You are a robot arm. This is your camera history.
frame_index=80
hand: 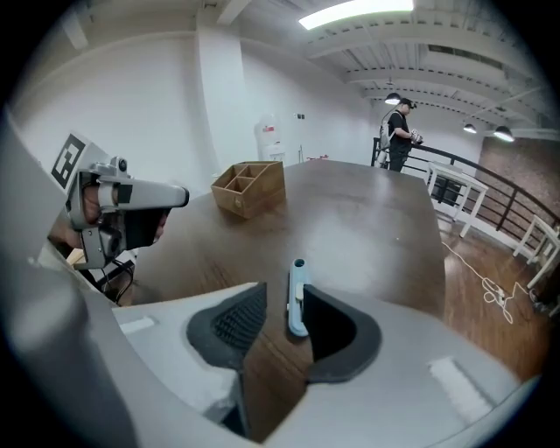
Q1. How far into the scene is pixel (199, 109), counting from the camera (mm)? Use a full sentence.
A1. The photo places pixel (199, 109) at a depth of 1101 millimeters.

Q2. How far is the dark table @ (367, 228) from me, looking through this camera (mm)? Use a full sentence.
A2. The camera depth at the dark table @ (367, 228) is 249 millimeters.

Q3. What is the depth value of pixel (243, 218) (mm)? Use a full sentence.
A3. Looking through the camera, pixel (243, 218) is about 320 millimeters away.

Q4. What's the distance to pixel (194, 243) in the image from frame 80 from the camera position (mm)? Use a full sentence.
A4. The range from the camera to pixel (194, 243) in the image from frame 80 is 251 millimeters.

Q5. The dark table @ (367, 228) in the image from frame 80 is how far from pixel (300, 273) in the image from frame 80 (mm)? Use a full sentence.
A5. The real-world distance between pixel (300, 273) in the image from frame 80 and the dark table @ (367, 228) in the image from frame 80 is approximately 183 millimeters.

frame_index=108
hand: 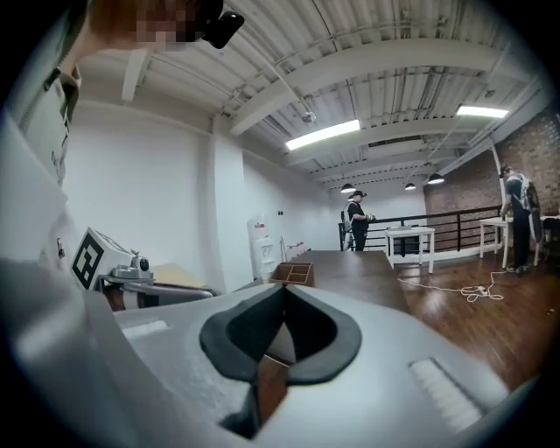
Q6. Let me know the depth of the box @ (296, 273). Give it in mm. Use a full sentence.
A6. The distance from the camera to the box @ (296, 273) comes out to 654 millimeters.

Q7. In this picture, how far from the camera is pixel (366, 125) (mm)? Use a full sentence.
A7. The z-distance from the camera to pixel (366, 125) is 2070 millimeters.

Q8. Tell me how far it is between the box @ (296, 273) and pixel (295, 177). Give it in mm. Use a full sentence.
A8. The segment joining the box @ (296, 273) and pixel (295, 177) has a length of 3505 millimeters.

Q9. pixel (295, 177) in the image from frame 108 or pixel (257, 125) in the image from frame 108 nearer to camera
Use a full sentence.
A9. Between pixel (295, 177) in the image from frame 108 and pixel (257, 125) in the image from frame 108, the lens is nearest to pixel (257, 125) in the image from frame 108.

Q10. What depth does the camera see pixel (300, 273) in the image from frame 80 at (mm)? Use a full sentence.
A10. The camera depth at pixel (300, 273) in the image from frame 80 is 167 millimeters.

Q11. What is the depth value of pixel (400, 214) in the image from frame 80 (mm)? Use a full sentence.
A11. Pixel (400, 214) in the image from frame 80 sits 280 millimeters from the camera.

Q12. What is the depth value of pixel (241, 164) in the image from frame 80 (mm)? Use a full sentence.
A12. From where the picture was taken, pixel (241, 164) in the image from frame 80 is about 386 millimeters away.

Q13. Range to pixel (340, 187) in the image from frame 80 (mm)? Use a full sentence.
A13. The distance from the camera to pixel (340, 187) in the image from frame 80 is 450 millimeters.

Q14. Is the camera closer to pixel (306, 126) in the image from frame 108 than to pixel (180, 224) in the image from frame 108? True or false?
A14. False

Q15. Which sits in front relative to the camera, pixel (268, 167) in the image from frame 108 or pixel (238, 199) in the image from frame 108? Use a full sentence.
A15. Checking pixel (268, 167) in the image from frame 108 against pixel (238, 199) in the image from frame 108, the one with less depth is pixel (238, 199) in the image from frame 108.

